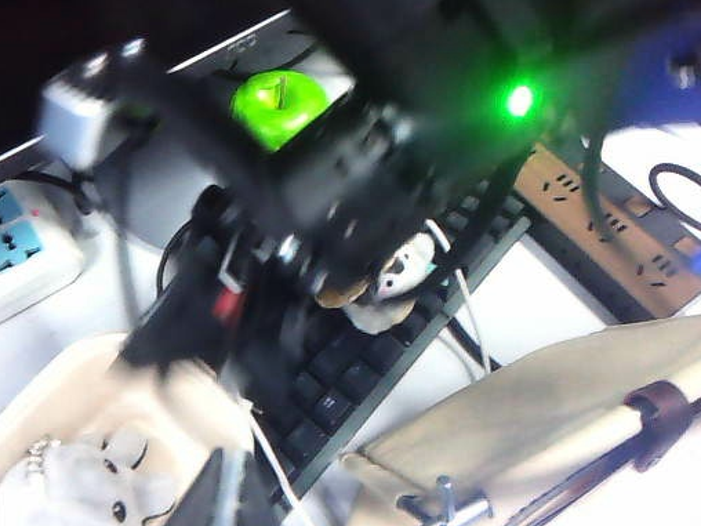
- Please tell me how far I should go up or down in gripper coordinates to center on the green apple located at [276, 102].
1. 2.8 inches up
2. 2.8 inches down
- 2
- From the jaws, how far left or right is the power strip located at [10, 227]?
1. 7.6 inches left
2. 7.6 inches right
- 1
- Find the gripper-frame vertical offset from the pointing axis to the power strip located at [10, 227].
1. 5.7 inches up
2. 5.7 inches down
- 2
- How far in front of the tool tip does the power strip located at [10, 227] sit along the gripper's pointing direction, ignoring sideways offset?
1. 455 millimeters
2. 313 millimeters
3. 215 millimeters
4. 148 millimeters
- 2
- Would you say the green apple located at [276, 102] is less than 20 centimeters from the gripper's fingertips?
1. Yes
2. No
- 2
